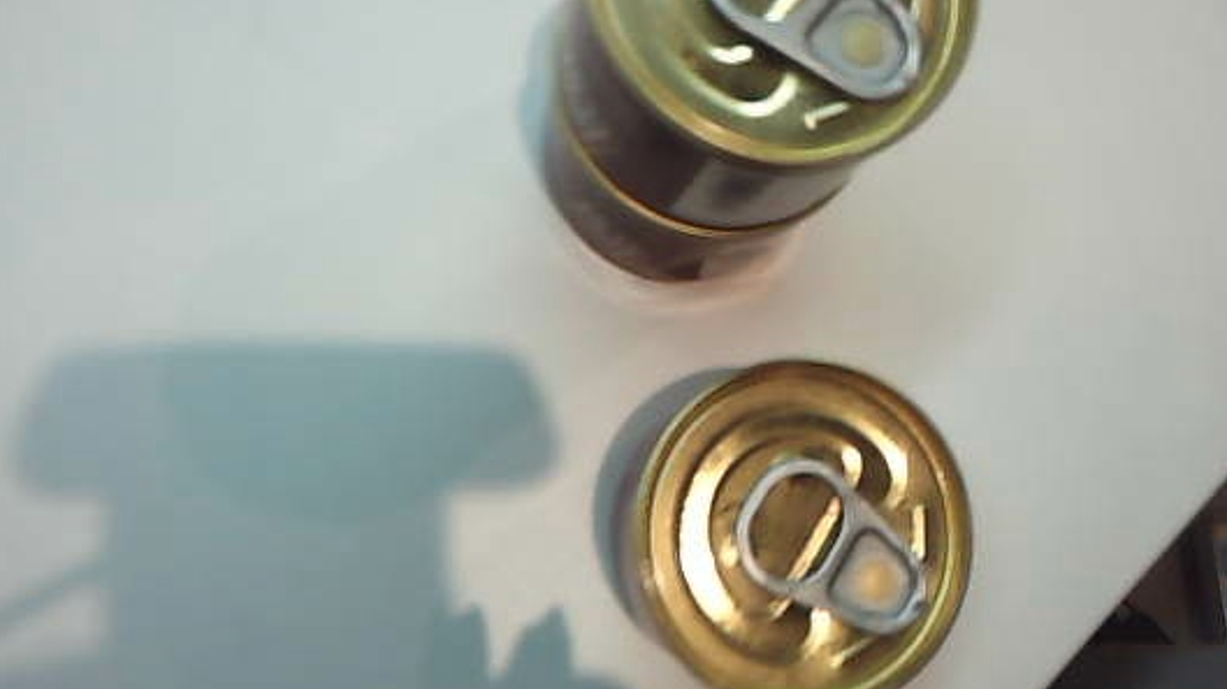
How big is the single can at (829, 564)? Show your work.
True size ≈ 5.4 cm
Edge pixels: (673, 416), (929, 658)
Apparent size = √((929 − 673)² + (658 − 416)²) = 352 px
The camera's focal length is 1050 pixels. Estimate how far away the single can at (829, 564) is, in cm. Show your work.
Depth = focal length × true size ÷ apparent size = 1050 × 5.4 ÷ 352 = 16.1 cm
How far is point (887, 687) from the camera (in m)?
0.159
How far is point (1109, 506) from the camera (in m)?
0.214
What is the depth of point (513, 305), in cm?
19.4
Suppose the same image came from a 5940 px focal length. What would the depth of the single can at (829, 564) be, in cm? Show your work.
Depth = focal length × true size ÷ apparent size = 5940 × 5.4 ÷ 352 = 91.1 cm
